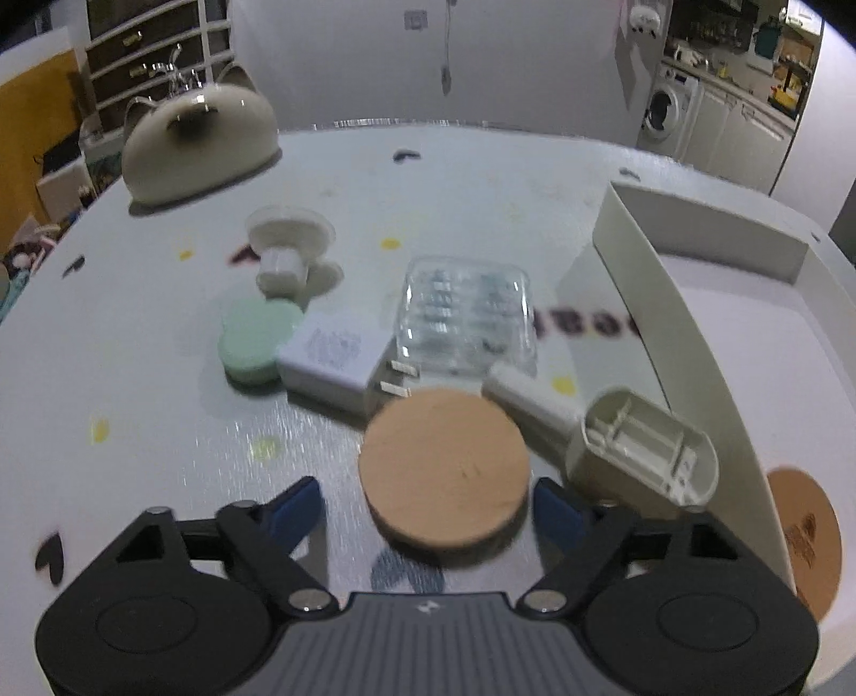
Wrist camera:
### Of the white suction-cup holder at (289, 237) and the thin cork coaster at (444, 462), which object has the smaller physical size?
(A) the white suction-cup holder
(B) the thin cork coaster
(A) the white suction-cup holder

### To reach the white suction-cup holder at (289, 237), does the thin cork coaster at (444, 462) need to go left or right, judging by the image?
(A) right
(B) left
(B) left

### Determine whether the thin cork coaster at (444, 462) is down or up from the white suction-cup holder at (289, 237) in the image.
(A) up
(B) down
(B) down

